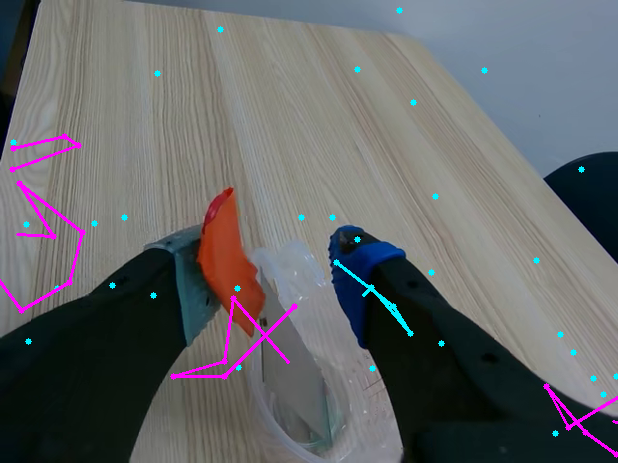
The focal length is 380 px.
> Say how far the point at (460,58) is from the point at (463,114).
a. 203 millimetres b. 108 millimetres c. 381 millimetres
a
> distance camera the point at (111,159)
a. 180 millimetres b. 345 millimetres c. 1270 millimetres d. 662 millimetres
b
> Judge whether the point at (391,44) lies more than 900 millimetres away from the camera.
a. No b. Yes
a
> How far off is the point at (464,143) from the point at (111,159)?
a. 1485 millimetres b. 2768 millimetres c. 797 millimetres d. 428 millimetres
d
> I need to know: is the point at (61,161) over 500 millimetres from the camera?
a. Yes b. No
b
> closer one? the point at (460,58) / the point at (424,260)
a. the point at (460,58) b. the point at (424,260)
b
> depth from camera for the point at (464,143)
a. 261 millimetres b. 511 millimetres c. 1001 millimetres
b
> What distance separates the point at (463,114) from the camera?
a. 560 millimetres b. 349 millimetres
a
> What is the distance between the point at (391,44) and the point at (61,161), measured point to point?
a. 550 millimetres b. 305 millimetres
a
